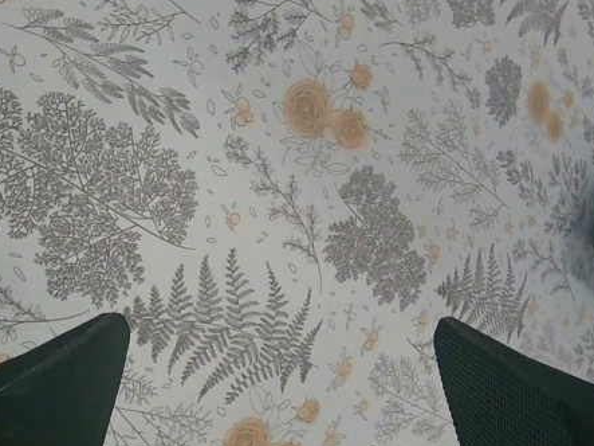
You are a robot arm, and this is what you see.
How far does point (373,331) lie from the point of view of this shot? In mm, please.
approx. 423 millimeters

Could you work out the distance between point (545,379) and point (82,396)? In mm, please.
approx. 97 millimeters

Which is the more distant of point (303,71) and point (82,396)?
point (303,71)

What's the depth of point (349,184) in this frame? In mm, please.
approx. 395 millimeters

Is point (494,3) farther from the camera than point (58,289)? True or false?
true

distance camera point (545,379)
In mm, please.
approx. 96 millimeters

